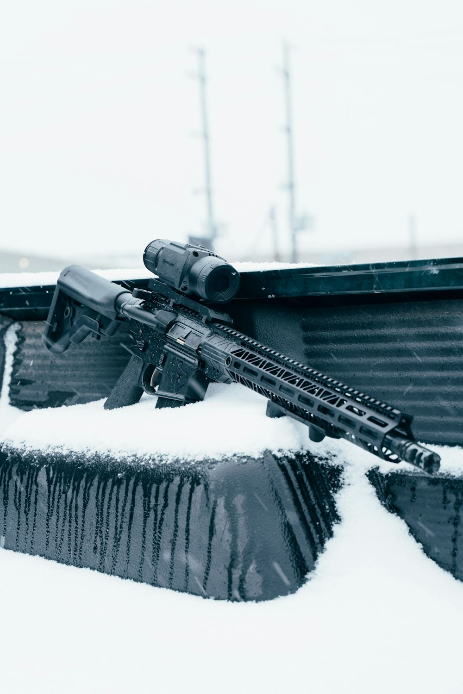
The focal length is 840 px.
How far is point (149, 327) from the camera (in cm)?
147.0
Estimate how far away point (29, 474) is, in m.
1.46
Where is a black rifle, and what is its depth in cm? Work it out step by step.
Location: (215, 350)
Edges: (59, 278), (437, 456)
Apparent size = √((437 − 59)² + (456 − 278)²) = 418 px
Actual size ≈ 69.7 cm
Depth = focal length × actual size / apparent size = 840 × 69.7 / 418 = 140.1 cm
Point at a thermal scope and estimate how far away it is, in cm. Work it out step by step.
Location: (192, 270)
Edges: (145, 250), (237, 289)
Apparent size = √((237 − 145)² + (289 − 250)²) = 100 px
Actual size ≈ 16.8 cm
Depth = focal length × actual size / apparent size = 840 × 16.8 / 100 = 141.1 cm
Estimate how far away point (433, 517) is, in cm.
130.1
